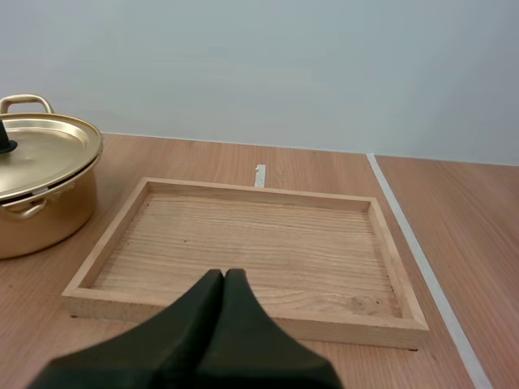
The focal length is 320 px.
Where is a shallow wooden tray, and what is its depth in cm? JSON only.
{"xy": [318, 254], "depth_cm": 29.0}
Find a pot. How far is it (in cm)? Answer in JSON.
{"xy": [51, 150], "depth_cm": 28.8}
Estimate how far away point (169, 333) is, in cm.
6.6
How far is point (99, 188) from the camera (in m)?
0.366
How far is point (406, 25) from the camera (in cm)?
37.6
